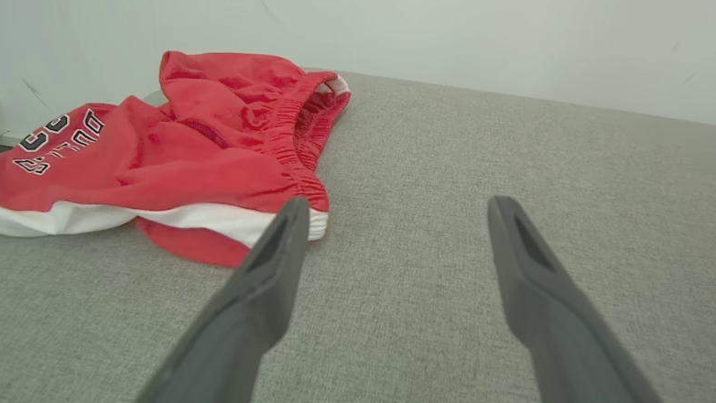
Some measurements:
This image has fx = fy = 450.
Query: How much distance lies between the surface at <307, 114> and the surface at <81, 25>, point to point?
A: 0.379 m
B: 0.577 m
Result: B
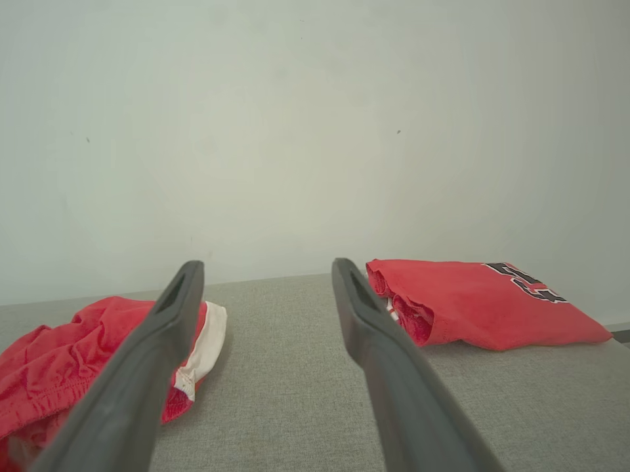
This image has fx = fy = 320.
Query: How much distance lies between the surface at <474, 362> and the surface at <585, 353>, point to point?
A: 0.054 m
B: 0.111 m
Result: B
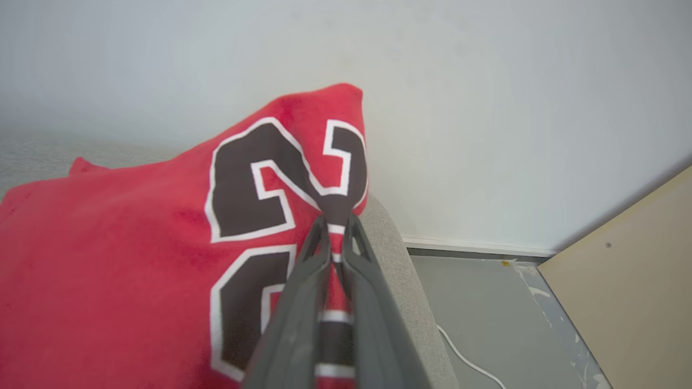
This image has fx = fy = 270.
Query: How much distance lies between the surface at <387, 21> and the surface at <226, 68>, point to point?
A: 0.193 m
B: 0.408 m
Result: A
